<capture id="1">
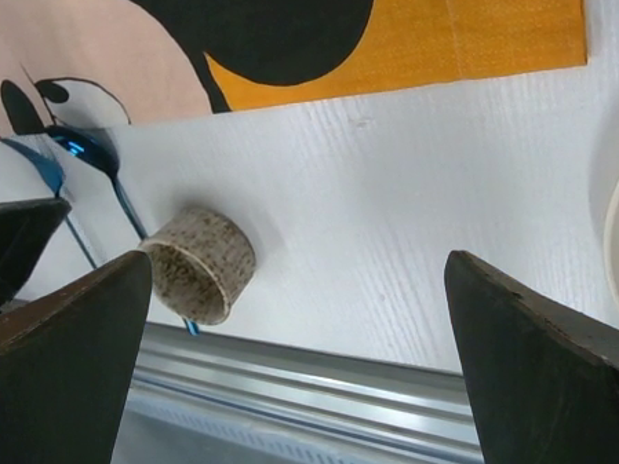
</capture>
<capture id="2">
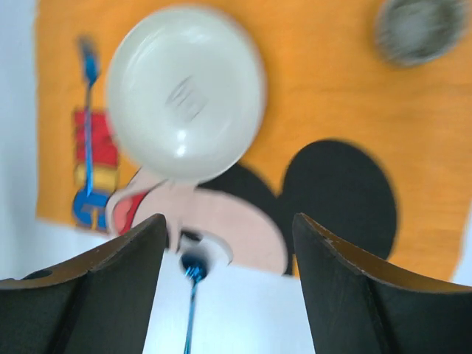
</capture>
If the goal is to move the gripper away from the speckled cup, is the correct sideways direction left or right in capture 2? Left
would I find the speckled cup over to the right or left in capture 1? Left
